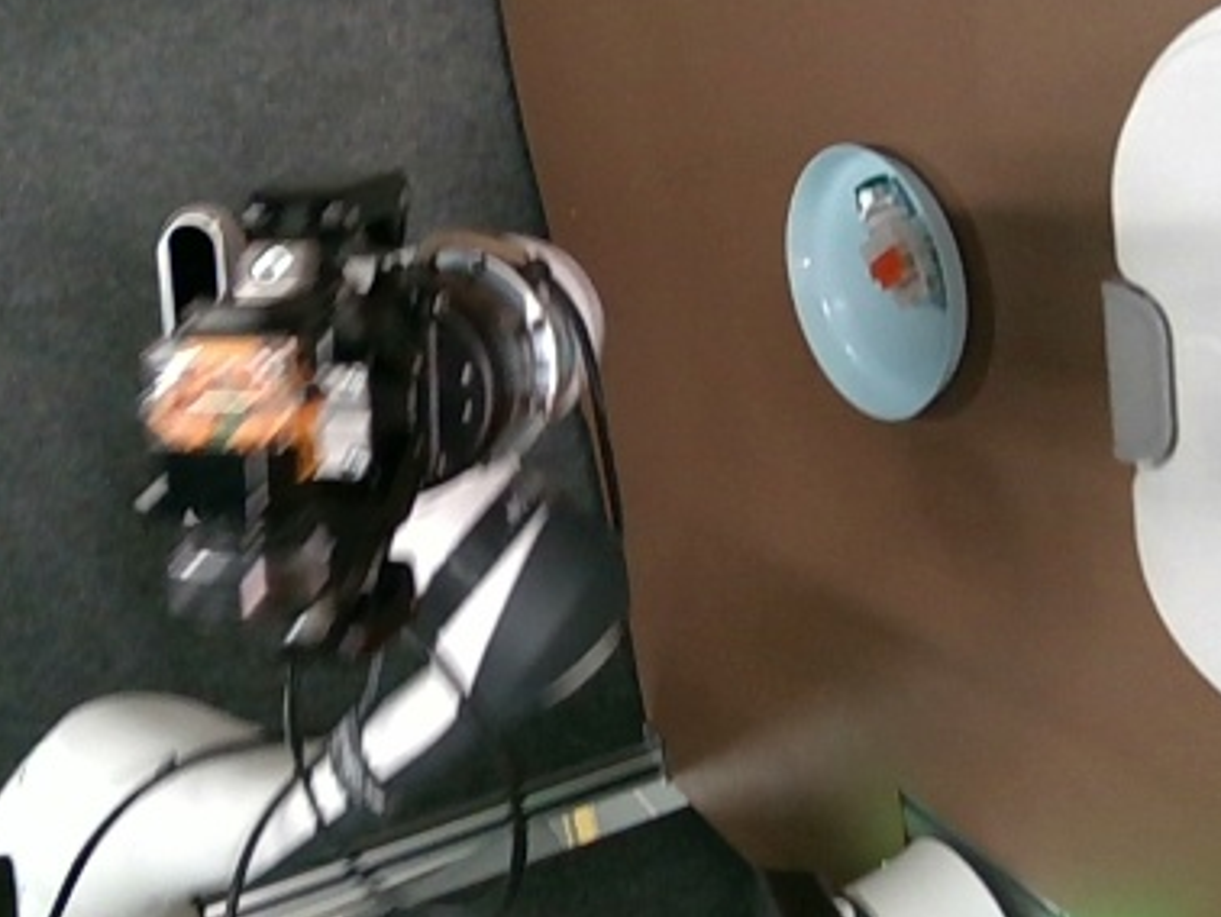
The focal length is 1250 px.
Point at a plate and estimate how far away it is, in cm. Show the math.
Pixel: (876, 279)
Opposite edges: (843, 147), (910, 413)
Apparent size = √((910 − 843)² + (413 − 147)²) = 274 px
Physical size ≈ 17.9 cm
Distance = focal length × physical size / apparent size = 1250 × 17.9 / 274 = 81.7 cm
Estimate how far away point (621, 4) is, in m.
1.107
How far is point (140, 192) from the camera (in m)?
1.359
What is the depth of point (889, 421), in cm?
87.1
